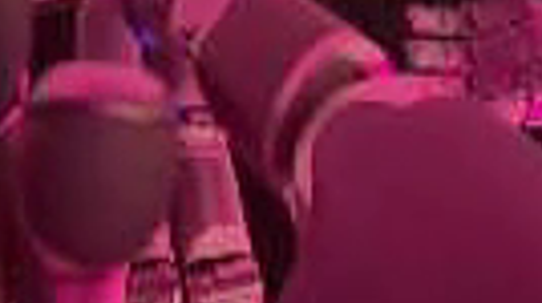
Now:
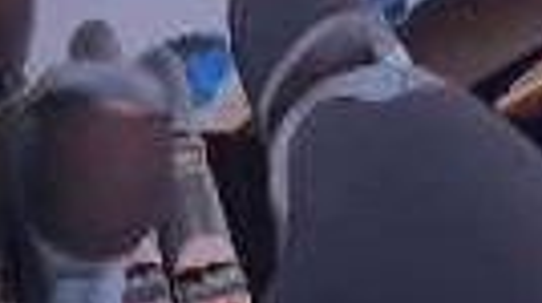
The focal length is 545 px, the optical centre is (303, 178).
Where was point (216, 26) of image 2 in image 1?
out of view
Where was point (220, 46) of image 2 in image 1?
out of view
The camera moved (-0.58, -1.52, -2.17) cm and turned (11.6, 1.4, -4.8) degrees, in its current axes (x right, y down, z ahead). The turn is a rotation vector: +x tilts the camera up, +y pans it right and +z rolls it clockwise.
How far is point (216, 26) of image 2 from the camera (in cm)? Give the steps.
In image 1: out of view, so can't triangulate
Depth ≈ 27.4 cm
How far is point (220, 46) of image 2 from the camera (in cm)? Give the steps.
In image 1: out of view, so can't triangulate
Depth ≈ 28.0 cm
